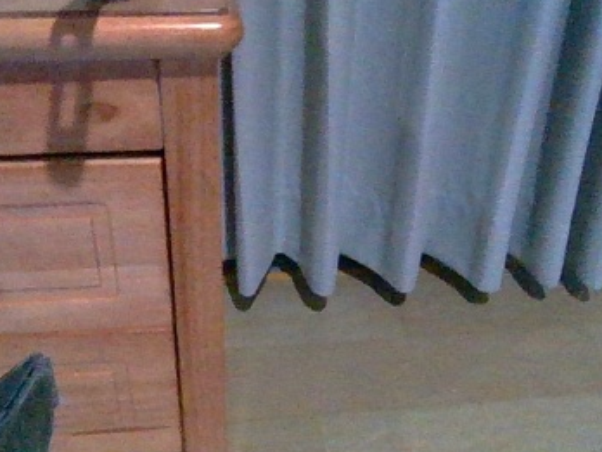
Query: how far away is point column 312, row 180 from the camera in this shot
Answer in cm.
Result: 90.1 cm
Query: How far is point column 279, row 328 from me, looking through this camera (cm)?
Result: 99.1 cm
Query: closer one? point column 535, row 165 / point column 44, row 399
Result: point column 44, row 399
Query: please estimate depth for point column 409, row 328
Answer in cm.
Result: 99.5 cm
